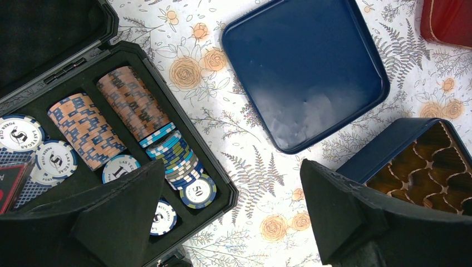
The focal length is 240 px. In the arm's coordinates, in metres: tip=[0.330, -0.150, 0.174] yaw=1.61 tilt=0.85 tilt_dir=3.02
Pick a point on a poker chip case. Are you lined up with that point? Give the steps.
Poker chip case: at (49, 72)
Spot straight below the gripper: (213, 146)
Gap right in the image ≈ -0.160 m
Gap up in the image ≈ 0.076 m
Image right, in the arm's axes = (cos(yaw), sin(yaw)) = (cos(1.61), sin(1.61)) = (-0.039, 0.999)
Image up, in the arm's axes = (-sin(yaw), cos(yaw)) = (-0.999, -0.039)
Move = gap right · image right + gap up · image up = -0.160 · (-0.039, 0.999) + 0.076 · (-0.999, -0.039) = (-0.070, -0.163) m
New position = tip + move = (0.330, -0.150) + (-0.070, -0.163) = (0.260, -0.313) m
Distance to move = √((-0.070)² + (-0.163)²) = 0.177 m
Lined up (within 0.02 m)? 0.177 ≥ 0.02, so no
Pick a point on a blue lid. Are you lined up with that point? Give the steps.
Blue lid: at (299, 45)
Spot straight below the gripper: (213, 146)
Gap right in the image ≈ 0.113 m
Gap up in the image ≈ 0.133 m
Image right, in the arm's axes = (cos(yaw), sin(yaw)) = (cos(1.61), sin(1.61)) = (-0.039, 0.999)
Image up, in the arm's axes = (-sin(yaw), cos(yaw)) = (-0.999, -0.039)
Move = gap right · image right + gap up · image up = 0.113 · (-0.039, 0.999) + 0.133 · (-0.999, -0.039) = (-0.137, 0.108) m
New position = tip + move = (0.330, -0.150) + (-0.137, 0.108) = (0.193, -0.042) m
Distance to move = √((-0.137)² + 0.108²) = 0.174 m
Lined up (within 0.02 m)? 0.174 ≥ 0.02, so no
